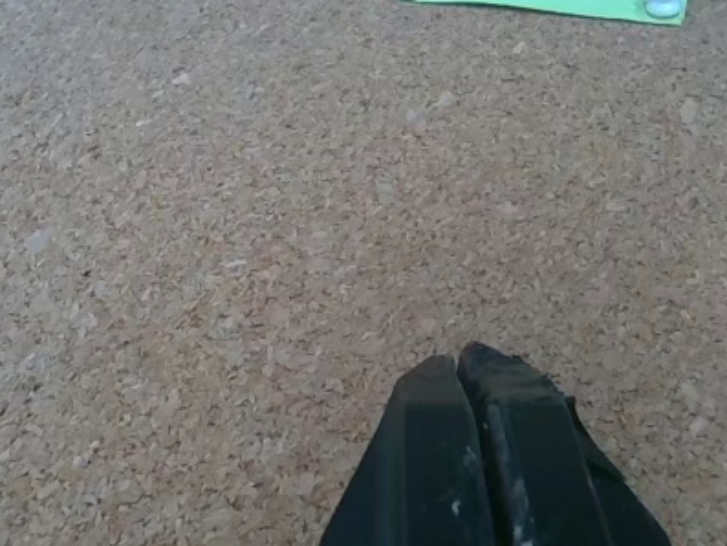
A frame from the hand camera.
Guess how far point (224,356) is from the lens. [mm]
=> 117 millimetres
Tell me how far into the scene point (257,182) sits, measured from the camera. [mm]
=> 144 millimetres
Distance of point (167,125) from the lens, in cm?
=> 16 centimetres
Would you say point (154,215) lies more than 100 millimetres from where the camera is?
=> Yes
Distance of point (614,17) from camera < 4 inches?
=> No
